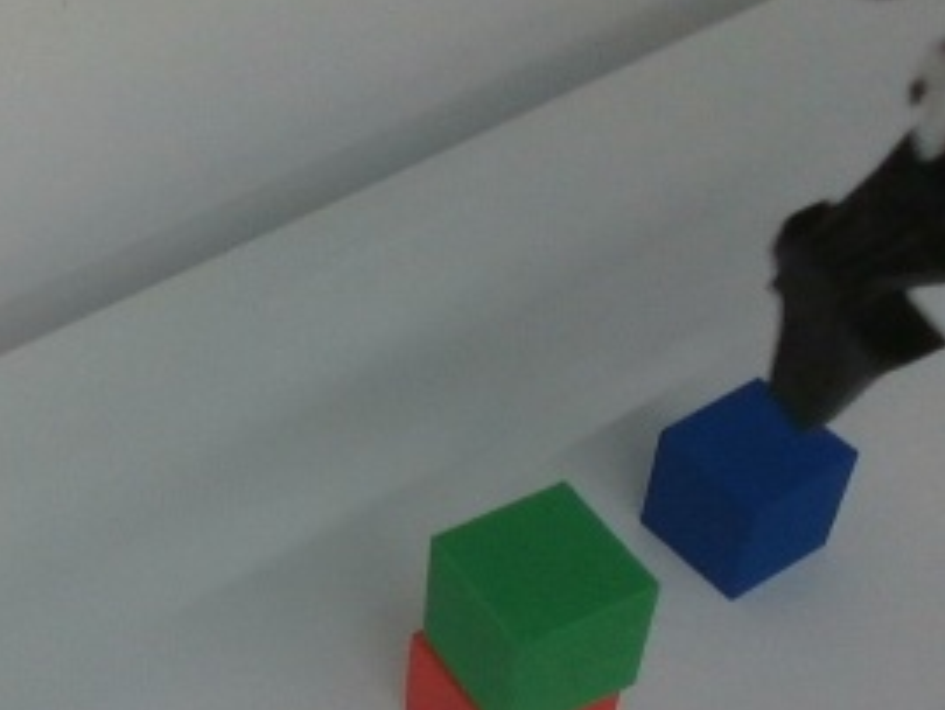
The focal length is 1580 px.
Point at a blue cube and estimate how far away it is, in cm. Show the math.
Pixel: (747, 473)
Endpoints: (677, 424), (816, 546)
Size in the image = sqrt((816 - 677)^2 + (546 - 424)^2) = 185 px
Actual size: about 6.9 cm
Depth = focal length * actual size / size in the image = 1580 * 6.9 / 185 = 58.9 cm
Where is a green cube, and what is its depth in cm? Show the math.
Pixel: (537, 592)
Endpoints: (492, 512), (589, 706)
Size in the image = sqrt((589 - 492)^2 + (706 - 512)^2) = 217 px
Actual size: about 6.7 cm
Depth = focal length * actual size / size in the image = 1580 * 6.7 / 217 = 48.8 cm
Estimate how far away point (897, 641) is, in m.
0.562
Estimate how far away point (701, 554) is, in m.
0.581
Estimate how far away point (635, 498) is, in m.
0.613
